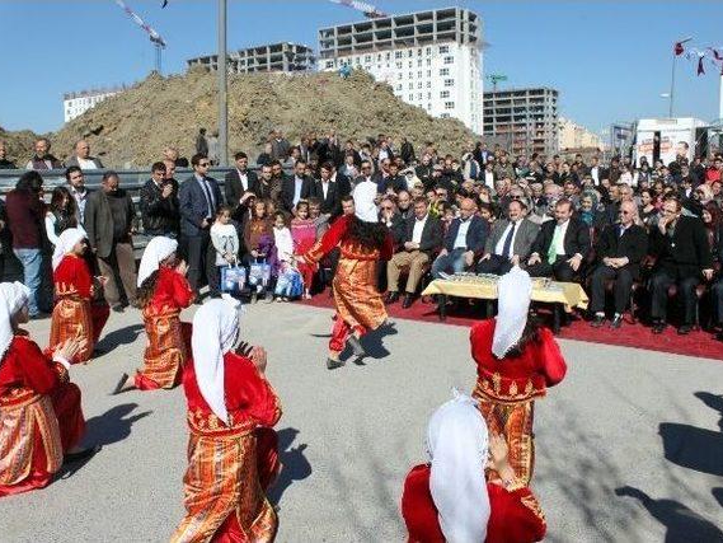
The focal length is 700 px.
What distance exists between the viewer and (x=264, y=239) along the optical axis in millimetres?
10808

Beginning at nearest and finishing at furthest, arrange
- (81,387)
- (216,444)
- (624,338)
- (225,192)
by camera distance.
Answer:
(216,444)
(81,387)
(624,338)
(225,192)

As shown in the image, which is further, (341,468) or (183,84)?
(183,84)

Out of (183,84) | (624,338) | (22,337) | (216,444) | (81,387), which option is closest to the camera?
(216,444)

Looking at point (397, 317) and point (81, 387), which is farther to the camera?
point (397, 317)

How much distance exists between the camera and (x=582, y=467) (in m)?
4.81

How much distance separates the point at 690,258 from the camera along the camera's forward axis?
336 inches

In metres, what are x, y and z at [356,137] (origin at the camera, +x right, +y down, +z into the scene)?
(-0.37, -9.68, 51.04)

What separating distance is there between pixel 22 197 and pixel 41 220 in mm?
392

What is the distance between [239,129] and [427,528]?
48.7 m

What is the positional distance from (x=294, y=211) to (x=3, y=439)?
24.5ft

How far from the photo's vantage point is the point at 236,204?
11.6 m

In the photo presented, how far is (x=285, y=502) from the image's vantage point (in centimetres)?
438

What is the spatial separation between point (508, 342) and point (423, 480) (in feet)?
3.90

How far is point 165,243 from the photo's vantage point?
6.60m

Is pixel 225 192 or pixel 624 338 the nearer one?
pixel 624 338

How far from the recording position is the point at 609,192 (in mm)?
13575

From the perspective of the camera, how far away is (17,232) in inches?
359

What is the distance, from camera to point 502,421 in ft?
12.5

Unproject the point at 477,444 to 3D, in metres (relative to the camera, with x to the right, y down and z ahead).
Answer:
(0.39, 0.58, 2.36)

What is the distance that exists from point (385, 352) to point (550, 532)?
13.1 feet

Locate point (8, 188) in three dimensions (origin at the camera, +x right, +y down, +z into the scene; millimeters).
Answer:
(-4890, -1144, 9828)

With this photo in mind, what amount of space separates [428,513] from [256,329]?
6.61 metres
